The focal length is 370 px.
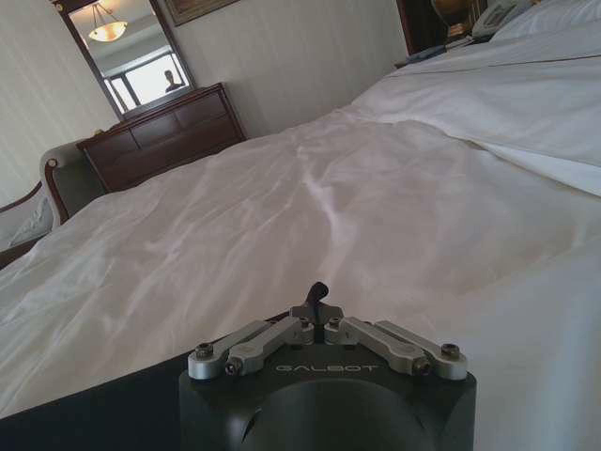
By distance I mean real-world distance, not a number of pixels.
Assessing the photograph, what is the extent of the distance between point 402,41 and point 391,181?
3060mm

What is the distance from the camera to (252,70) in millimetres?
3039

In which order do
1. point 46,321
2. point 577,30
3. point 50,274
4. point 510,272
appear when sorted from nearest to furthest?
point 510,272
point 46,321
point 577,30
point 50,274

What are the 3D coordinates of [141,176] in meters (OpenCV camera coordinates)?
(-1.175, -0.398, 2.775)

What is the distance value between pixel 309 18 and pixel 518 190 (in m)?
3.046

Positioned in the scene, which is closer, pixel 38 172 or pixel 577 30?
pixel 577 30

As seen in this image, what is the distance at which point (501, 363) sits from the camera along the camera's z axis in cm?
21.4

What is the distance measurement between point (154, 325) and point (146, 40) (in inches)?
120.97

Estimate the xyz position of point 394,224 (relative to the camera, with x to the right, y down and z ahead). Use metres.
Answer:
(0.107, -0.005, 0.402)

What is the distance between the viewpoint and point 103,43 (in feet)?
9.228

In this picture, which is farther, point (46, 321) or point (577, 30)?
point (577, 30)

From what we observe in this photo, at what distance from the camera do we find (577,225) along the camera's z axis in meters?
0.302

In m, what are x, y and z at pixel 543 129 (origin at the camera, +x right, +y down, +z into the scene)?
(0.278, -0.113, 0.412)

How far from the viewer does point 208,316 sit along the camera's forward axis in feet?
1.273

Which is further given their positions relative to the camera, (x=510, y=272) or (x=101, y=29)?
(x=101, y=29)

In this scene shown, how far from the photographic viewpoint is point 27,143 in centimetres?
303.1

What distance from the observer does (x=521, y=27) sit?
1.200 meters

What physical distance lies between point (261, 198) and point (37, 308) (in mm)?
409

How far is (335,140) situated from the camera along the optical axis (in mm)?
909

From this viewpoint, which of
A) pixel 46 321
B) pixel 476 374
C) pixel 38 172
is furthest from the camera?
pixel 38 172

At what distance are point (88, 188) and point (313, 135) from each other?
2.423 metres

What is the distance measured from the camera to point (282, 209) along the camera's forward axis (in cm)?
58.7

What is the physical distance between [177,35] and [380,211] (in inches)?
120.42
